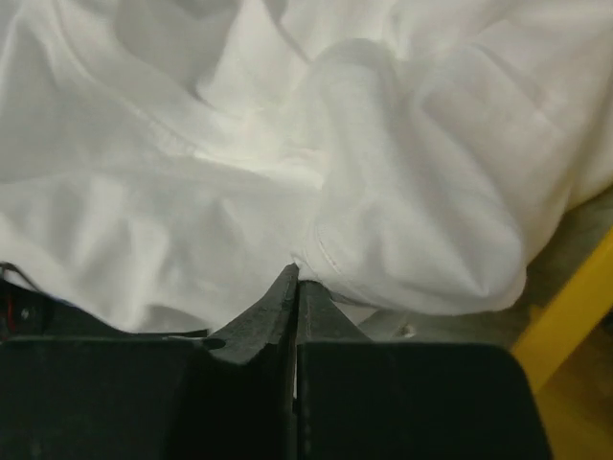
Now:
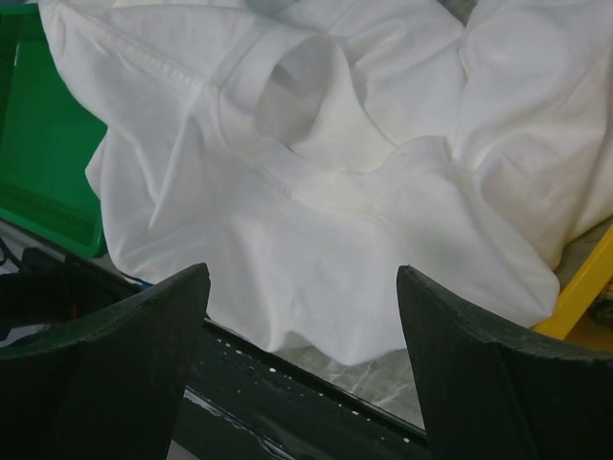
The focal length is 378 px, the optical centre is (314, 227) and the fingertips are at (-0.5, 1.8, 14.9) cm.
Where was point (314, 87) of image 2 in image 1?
[219, 5]
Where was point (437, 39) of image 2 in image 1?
out of view
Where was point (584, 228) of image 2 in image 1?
[593, 191]
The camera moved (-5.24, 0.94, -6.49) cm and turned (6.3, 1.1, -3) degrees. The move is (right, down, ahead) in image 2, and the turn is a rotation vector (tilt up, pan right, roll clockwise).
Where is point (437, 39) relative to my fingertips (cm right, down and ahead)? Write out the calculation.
Match in image 1: out of view, so can't triangulate
Depth ~ 25.5 cm
Right of the camera ~ 8.4 cm
Down from the camera ~ -12.8 cm
From the fingertips = (right, down, depth) - fingertips = (8.4, -12.8, 25.5) - (-0.5, 1.8, 14.9) = (8.9, -14.6, 10.6) cm
Is that point where the fingertips would close? no
